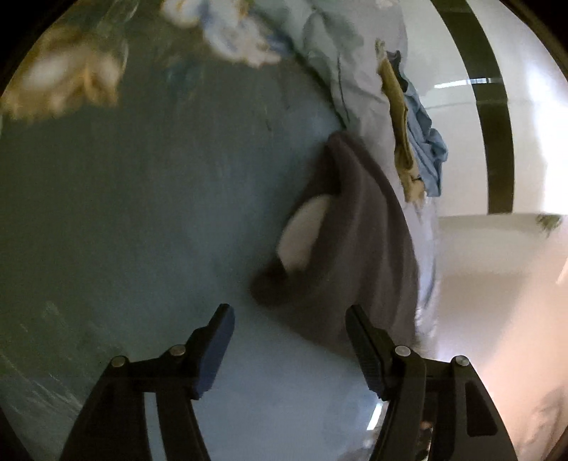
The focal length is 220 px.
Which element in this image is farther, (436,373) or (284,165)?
(284,165)

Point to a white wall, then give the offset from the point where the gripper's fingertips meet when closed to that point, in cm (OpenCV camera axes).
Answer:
(458, 141), offset (127.6, -82.7, 96.9)

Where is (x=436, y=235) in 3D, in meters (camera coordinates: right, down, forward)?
(0.904, -0.070, 1.087)

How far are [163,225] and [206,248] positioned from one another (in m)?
0.030

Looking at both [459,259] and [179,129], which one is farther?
[459,259]

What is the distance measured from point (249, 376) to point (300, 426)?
0.118 m

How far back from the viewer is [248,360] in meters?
0.140

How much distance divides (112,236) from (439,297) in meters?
1.583

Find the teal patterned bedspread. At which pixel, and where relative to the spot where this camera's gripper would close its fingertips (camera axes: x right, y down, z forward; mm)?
(149, 212), offset (-74, -54, -32)

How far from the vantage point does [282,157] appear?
0.589ft

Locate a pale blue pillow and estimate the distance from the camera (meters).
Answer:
[359,82], 0.208 meters

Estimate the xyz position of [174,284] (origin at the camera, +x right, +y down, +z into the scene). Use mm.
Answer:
(-62, 20, 107)

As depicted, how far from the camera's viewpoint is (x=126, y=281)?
8.7cm

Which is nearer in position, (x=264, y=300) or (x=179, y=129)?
(x=179, y=129)

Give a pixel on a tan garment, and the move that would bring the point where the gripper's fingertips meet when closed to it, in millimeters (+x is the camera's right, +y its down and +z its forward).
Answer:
(399, 124), offset (176, -229, 137)

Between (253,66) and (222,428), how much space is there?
1.038 feet

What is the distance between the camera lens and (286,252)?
17.1 centimetres

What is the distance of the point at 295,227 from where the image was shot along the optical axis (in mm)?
179

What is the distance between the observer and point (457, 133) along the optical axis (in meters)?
1.065

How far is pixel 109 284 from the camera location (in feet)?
0.260

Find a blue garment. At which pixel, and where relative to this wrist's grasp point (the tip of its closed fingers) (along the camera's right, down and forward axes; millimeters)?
[424, 141], offset (341, -299, 284)

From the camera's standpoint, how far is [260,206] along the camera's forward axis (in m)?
0.159

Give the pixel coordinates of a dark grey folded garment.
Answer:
(359, 255)
